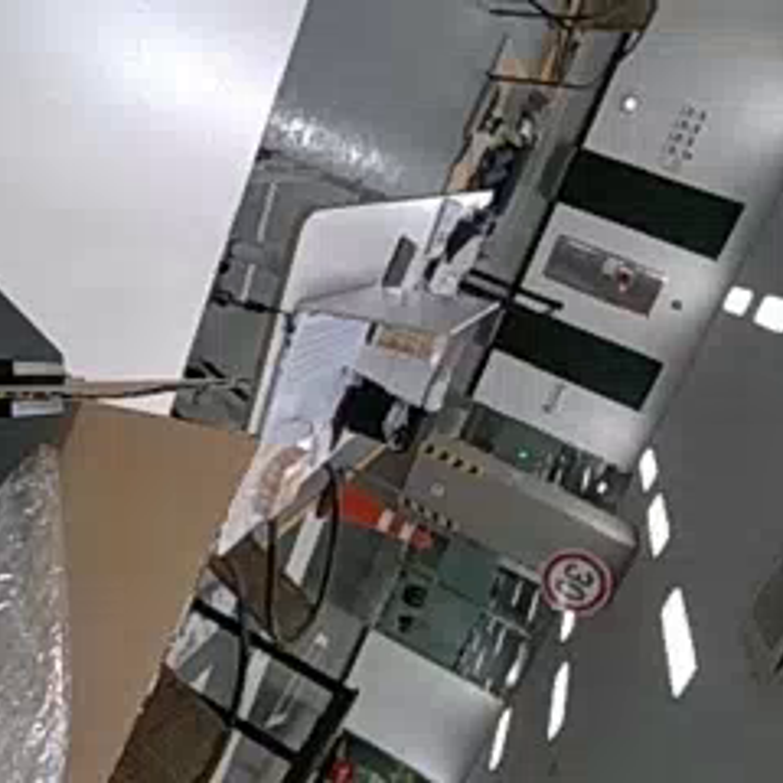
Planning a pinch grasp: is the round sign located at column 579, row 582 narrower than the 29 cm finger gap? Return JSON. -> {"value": false}
